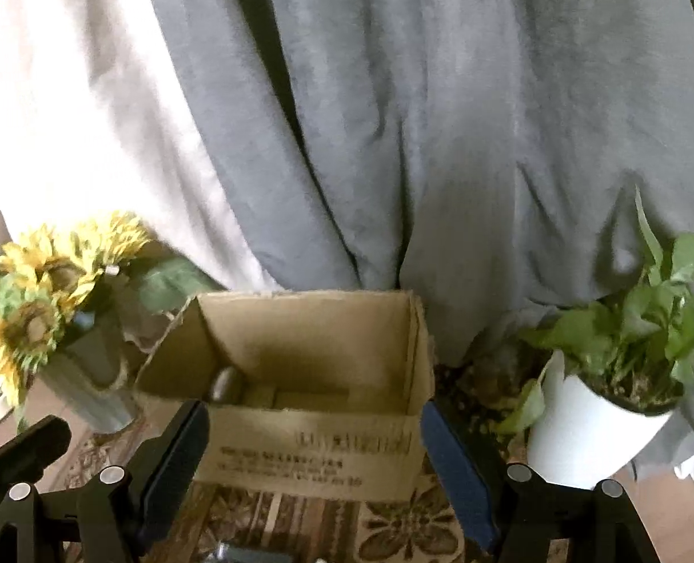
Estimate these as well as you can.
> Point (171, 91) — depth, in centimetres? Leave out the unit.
32.9
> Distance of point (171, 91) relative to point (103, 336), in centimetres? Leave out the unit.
28.8
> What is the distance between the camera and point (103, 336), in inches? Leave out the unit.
11.8
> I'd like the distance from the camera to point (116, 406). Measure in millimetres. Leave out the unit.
338
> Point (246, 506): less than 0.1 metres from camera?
No.
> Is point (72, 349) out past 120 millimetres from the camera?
Yes.
